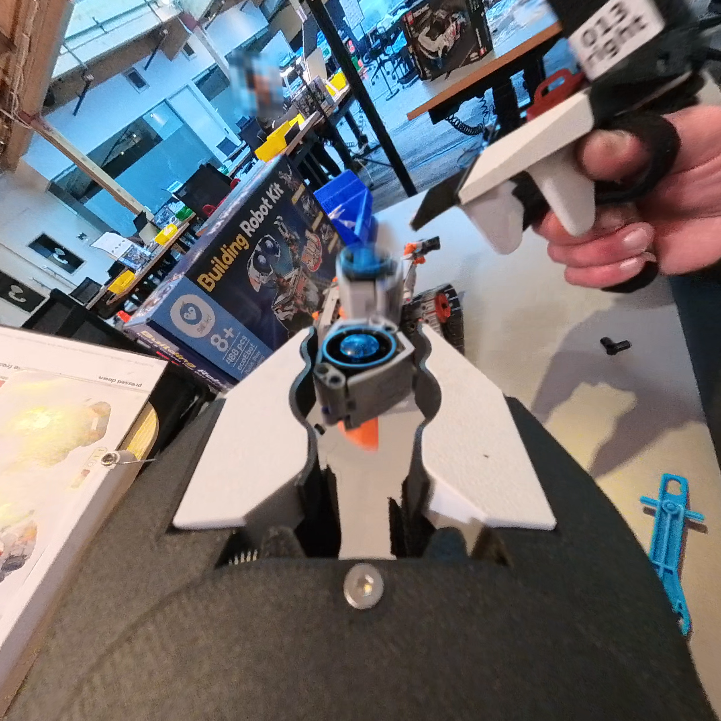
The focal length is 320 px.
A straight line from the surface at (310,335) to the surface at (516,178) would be 17.3 cm long.
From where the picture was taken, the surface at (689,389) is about 22.5 cm away.
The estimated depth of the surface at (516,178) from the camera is 19.8 cm.
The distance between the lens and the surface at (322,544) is 30.2 cm.
